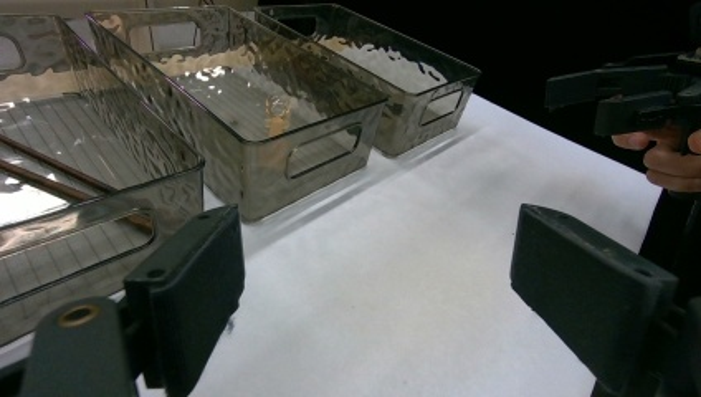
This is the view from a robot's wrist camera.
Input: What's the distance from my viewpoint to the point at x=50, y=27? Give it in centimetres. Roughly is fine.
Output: around 32 centimetres
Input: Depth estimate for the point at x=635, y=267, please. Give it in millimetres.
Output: around 65 millimetres
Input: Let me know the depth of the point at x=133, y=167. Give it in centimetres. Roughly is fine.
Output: around 29 centimetres
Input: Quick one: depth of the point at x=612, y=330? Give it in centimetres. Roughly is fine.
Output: around 7 centimetres
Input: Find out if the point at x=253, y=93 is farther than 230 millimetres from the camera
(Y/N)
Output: Y
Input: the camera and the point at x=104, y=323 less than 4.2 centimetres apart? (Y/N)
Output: N
